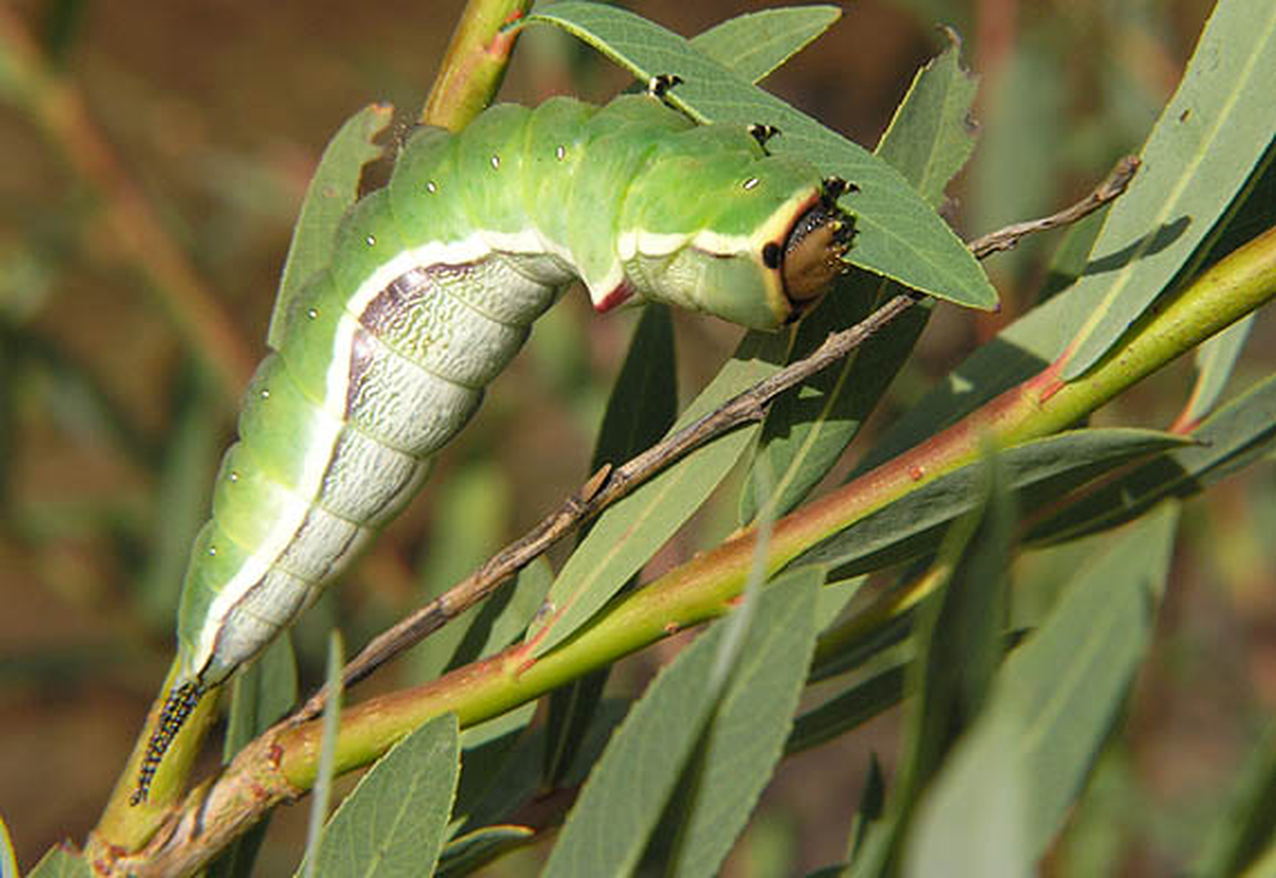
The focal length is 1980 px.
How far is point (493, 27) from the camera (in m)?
0.114
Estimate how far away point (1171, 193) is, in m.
0.106
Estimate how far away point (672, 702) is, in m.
0.091
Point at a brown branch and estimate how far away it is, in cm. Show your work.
Position in the image: (668, 453)
Endpoints: (298, 715), (1131, 157)
Apparent size = √((1131 - 298)² + (715 - 157)²) = 1003 px
Actual size ≈ 5.7 cm
Distance from the camera = focal length × actual size / apparent size = 1980 × 5.7 / 1003 = 11.3 cm
